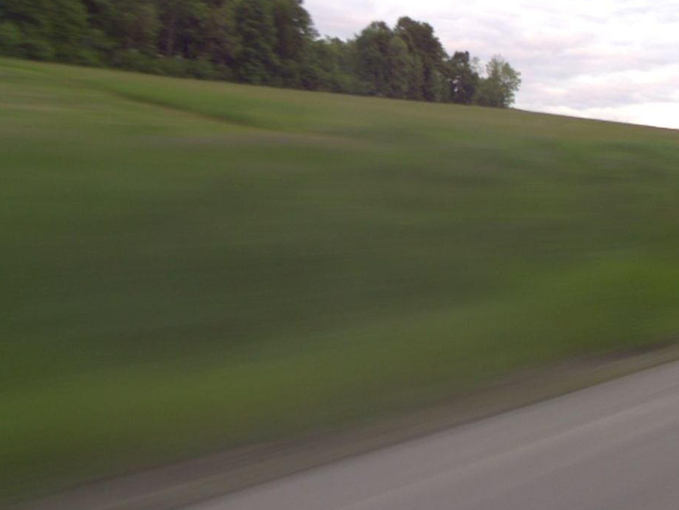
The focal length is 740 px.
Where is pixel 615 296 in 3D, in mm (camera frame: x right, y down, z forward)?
(2773, 400, 7380)

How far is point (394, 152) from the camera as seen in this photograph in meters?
11.0

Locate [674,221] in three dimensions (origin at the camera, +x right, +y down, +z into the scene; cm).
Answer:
(538, -51, 1164)

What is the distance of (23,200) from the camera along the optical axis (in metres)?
6.81

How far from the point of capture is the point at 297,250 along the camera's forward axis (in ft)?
23.8

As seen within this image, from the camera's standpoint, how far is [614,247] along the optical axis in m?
9.96

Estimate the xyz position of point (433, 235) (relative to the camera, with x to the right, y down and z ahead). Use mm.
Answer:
(1125, -220, 8749)

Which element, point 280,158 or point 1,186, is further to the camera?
point 280,158

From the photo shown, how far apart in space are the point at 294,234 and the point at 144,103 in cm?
1956

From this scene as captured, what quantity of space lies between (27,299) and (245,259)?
200 cm

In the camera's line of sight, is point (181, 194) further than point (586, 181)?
No

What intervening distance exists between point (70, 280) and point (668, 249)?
8.34 metres

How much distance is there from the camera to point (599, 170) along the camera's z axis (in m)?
13.4

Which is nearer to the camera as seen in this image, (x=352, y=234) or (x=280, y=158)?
(x=352, y=234)

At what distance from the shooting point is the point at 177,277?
6.43 m

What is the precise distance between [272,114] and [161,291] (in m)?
16.7

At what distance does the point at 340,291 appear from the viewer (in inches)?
281

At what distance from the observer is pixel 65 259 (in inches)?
252

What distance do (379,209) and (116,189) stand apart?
3.35m

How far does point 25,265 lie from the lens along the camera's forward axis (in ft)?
20.1

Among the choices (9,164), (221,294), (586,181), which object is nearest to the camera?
(221,294)

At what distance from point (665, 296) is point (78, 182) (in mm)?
6168

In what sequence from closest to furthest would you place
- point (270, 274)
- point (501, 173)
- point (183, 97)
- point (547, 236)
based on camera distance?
1. point (270, 274)
2. point (547, 236)
3. point (501, 173)
4. point (183, 97)
